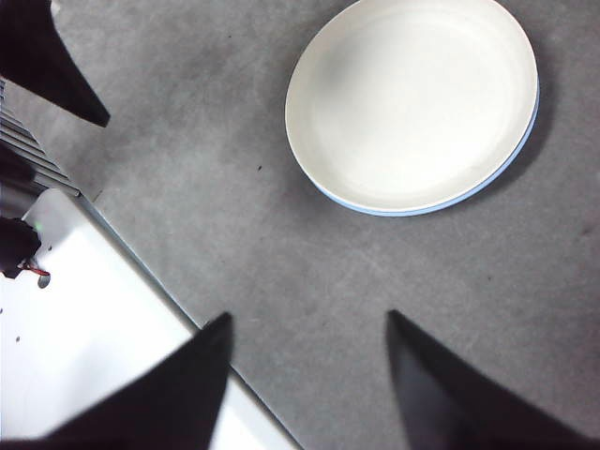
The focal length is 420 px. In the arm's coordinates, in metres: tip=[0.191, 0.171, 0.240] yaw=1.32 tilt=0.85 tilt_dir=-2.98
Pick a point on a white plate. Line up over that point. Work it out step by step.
White plate: pixel (411, 103)
Spot straight below the gripper: (429, 370)
Offset right in the picture ≈ 0.008 m (measured in the arm's xy plane; from this camera angle, the point appears left of the landing spot)
Offset up in the picture ≈ 0.218 m
Picture right, in the arm's axes = (cos(yaw), sin(yaw)) = (cos(1.32), sin(1.32)) = (0.248, 0.969)
Picture up, in the arm's axes = (-sin(yaw), cos(yaw)) = (-0.969, 0.248)
Move = offset right × picture right + offset up × picture up = 0.008 × (0.248, 0.969) + 0.218 × (-0.969, 0.248) = (-0.209, 0.062) m
Target = tip + move = (0.191, 0.171) + (-0.209, 0.062) = (-0.018, 0.233) m
Length of the move = √((-0.209)² + 0.062²) = 0.218 m
Lined up already (within 0.02 m)? 0.218 ≥ 0.02, so no
